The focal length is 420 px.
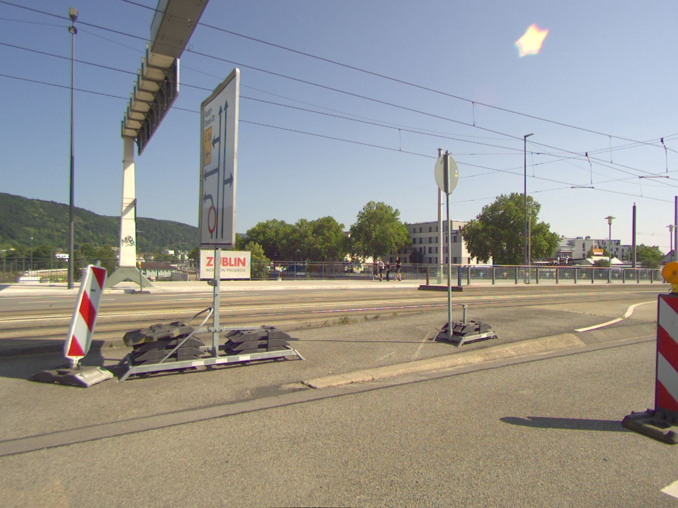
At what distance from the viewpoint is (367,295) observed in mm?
13952

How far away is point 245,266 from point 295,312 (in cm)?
1942

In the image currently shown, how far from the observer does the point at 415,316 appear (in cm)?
930

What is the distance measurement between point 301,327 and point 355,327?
3.29 feet

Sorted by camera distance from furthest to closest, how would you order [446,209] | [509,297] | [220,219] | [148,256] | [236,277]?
[236,277] > [148,256] > [509,297] > [446,209] > [220,219]

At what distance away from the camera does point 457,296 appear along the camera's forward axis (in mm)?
13991

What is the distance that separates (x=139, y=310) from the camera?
29.0ft

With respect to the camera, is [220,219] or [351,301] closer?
[220,219]

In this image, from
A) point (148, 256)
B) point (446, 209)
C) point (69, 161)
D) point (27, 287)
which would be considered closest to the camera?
point (446, 209)

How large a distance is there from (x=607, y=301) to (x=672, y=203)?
48973 mm

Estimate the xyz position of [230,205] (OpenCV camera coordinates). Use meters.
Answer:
(-1.28, -0.56, 4.86)

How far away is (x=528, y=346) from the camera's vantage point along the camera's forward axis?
6954 mm

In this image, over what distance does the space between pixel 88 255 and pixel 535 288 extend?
76.6ft

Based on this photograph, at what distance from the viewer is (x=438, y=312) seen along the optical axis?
9849 mm

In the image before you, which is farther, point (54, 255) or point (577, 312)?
point (54, 255)

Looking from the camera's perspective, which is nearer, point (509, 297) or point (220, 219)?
point (220, 219)

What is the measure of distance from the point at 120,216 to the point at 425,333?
57.9 ft

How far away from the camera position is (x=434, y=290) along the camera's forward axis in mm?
16972

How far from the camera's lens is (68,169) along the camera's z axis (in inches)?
734

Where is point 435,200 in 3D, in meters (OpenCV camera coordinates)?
(7.16, -3.86, 31.67)

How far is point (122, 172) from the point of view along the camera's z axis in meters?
19.8

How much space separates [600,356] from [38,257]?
82.8ft

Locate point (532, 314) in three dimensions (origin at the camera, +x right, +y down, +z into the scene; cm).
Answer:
(446, 135, 993)
